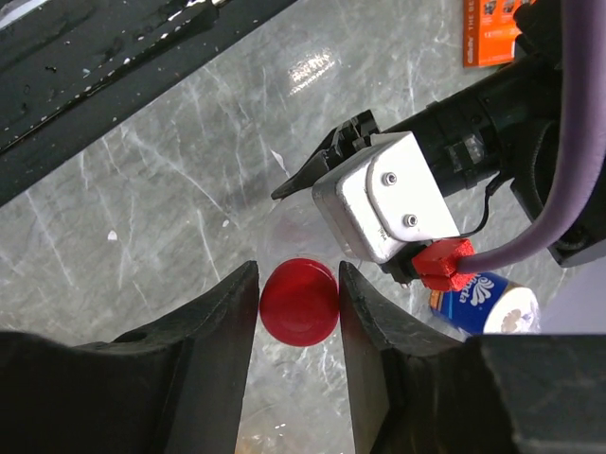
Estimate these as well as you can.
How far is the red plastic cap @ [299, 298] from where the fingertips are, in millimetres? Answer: 12
